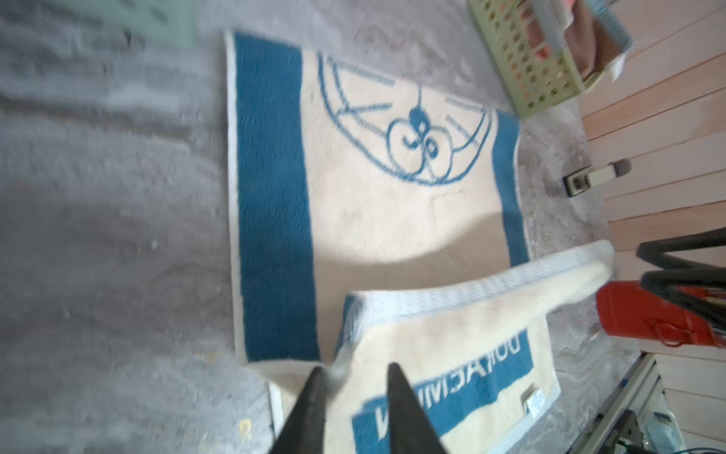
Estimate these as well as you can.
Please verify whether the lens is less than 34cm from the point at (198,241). yes
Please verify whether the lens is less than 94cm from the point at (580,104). yes
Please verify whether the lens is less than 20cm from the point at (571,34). no
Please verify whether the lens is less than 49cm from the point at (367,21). yes
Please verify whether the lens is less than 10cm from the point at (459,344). no
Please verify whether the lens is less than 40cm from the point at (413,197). yes
